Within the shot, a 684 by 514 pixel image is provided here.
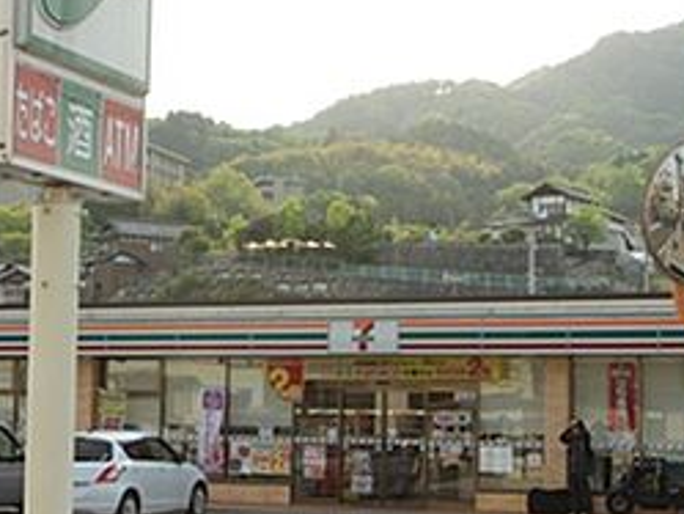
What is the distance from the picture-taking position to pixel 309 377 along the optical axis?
3009 centimetres

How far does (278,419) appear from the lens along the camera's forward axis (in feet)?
99.0

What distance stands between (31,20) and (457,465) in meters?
21.3

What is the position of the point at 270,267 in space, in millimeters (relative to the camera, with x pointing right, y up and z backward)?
(-2387, -368, -52998)

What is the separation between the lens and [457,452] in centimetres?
2911

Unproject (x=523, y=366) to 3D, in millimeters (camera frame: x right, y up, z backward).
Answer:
(3237, -1971, -28827)

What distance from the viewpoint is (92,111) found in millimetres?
9500

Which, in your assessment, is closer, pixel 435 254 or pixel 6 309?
pixel 6 309

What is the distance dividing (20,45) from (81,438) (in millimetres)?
16306

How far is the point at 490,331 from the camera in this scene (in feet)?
92.2

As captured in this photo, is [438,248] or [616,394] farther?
[438,248]

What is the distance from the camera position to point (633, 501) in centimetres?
2677

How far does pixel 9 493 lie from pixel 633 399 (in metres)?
10.8

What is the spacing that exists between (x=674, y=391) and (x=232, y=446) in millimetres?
8278

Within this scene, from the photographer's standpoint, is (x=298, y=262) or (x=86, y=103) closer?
(x=86, y=103)

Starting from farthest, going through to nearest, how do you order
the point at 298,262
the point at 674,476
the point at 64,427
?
the point at 298,262
the point at 674,476
the point at 64,427

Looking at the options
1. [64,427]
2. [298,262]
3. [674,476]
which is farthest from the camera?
[298,262]

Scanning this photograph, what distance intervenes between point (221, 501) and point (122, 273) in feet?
90.0

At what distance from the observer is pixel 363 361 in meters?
29.7

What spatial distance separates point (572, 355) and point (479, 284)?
21321 millimetres

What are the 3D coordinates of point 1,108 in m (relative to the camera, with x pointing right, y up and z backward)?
(-1.85, 0.81, -8.56)

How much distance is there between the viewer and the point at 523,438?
2861cm

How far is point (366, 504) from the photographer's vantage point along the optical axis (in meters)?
29.3
